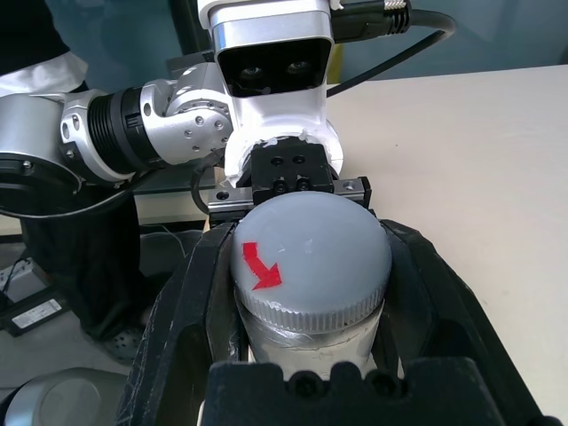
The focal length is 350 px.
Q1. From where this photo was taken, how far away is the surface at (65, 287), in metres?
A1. 0.791 m.

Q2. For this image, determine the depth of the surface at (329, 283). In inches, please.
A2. 3.7 in.

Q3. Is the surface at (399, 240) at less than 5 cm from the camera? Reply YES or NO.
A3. NO.

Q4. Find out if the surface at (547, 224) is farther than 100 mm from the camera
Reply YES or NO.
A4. YES.

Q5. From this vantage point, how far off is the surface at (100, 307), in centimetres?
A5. 86.7 cm.

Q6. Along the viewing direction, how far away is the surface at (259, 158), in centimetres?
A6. 16.7 cm.

